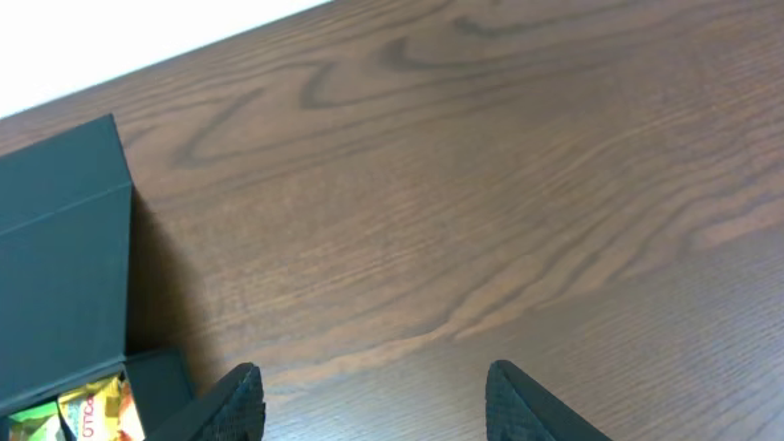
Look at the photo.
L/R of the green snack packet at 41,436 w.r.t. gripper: left
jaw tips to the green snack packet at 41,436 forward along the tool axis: 18 cm
